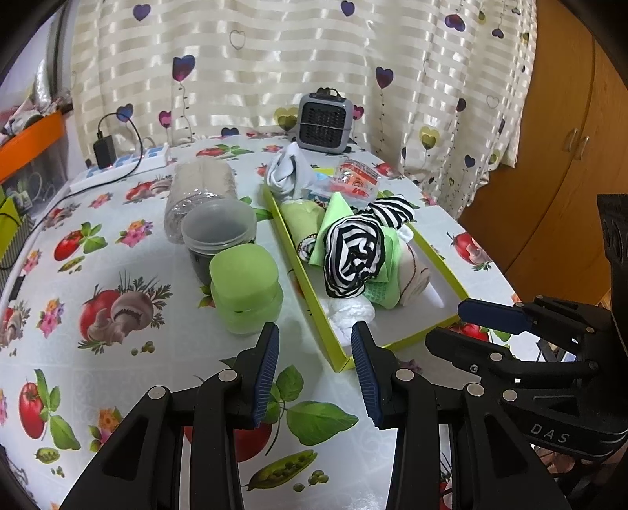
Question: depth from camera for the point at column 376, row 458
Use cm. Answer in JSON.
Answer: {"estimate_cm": 13.3}

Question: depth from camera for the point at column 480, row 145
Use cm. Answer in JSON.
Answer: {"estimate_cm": 63.8}

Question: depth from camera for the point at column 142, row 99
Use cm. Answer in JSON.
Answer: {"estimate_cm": 35.1}

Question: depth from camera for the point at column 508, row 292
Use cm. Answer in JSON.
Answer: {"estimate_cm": 26.3}

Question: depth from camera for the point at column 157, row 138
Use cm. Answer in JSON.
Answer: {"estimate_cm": 45.3}

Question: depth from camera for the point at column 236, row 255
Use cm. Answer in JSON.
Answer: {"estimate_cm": 17.2}

